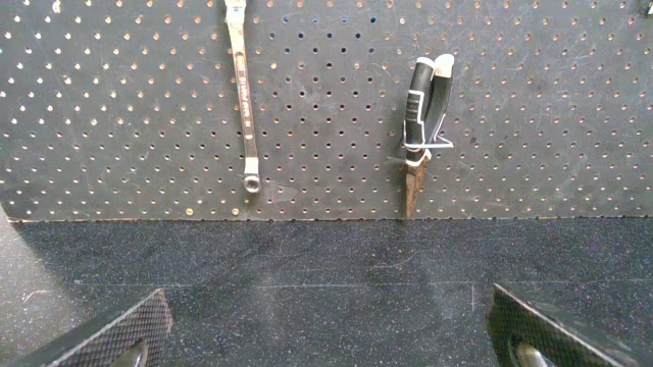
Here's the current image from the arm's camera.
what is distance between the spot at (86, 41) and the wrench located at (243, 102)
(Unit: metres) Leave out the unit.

0.149

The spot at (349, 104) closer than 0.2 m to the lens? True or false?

false

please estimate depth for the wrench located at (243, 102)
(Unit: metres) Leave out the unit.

0.313

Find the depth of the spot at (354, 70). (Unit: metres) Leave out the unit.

0.310

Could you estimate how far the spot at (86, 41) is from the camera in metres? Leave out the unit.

0.295

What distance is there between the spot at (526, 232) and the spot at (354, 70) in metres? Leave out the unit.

0.260

